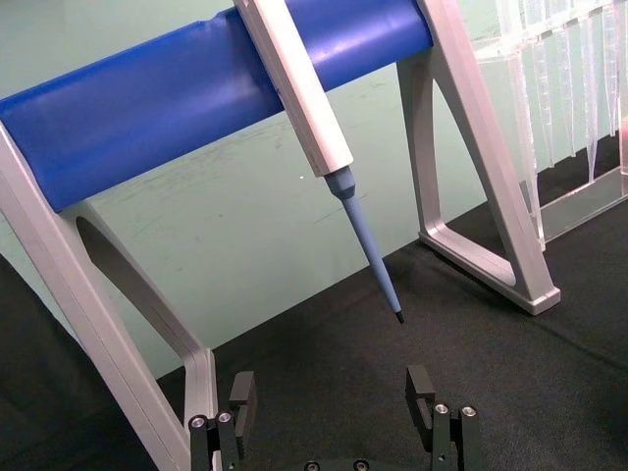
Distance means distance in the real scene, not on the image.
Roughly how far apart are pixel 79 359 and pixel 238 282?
10.54 inches

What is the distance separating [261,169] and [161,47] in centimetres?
43.4

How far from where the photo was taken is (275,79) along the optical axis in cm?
21.6

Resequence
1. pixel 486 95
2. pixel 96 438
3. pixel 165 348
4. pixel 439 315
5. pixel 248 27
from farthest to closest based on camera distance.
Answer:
pixel 165 348 > pixel 96 438 > pixel 439 315 > pixel 486 95 > pixel 248 27

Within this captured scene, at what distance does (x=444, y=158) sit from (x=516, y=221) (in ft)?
1.762

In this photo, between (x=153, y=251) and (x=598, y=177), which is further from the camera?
(x=153, y=251)

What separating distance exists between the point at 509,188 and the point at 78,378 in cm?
60.0

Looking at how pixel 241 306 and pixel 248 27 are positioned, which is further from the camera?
pixel 241 306

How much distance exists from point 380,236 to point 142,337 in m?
0.477

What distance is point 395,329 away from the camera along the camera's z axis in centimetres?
33.4

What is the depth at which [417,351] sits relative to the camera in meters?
0.305

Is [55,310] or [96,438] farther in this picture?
[55,310]

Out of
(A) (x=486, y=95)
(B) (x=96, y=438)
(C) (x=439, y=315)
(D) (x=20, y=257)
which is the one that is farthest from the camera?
(D) (x=20, y=257)

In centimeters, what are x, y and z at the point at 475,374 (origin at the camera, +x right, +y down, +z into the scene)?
(11.2, 10.2, 27.0)

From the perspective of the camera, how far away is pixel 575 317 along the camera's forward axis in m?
0.279

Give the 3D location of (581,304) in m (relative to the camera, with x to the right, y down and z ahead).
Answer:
(0.199, 0.056, 0.286)

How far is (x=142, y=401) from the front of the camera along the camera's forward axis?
9.36 inches

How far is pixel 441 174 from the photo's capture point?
79.2cm

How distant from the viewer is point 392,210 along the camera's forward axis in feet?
2.542

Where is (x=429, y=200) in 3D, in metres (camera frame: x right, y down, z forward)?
(0.119, -0.030, 0.405)

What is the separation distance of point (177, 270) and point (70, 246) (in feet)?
1.478

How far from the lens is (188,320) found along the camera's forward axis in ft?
2.275

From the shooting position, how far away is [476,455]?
128mm
